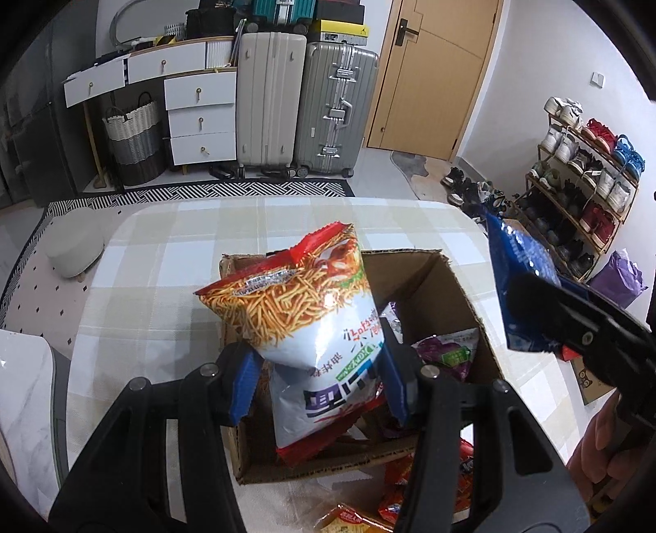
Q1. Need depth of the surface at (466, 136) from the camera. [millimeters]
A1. Looks like 2037 millimeters.

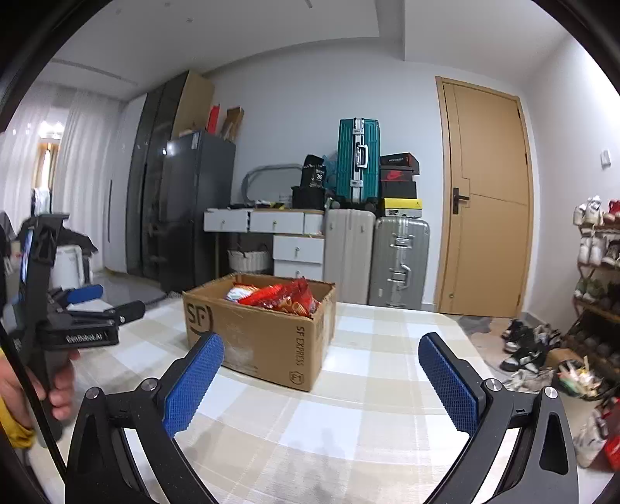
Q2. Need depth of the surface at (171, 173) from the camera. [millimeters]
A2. Looks like 1853 millimeters.

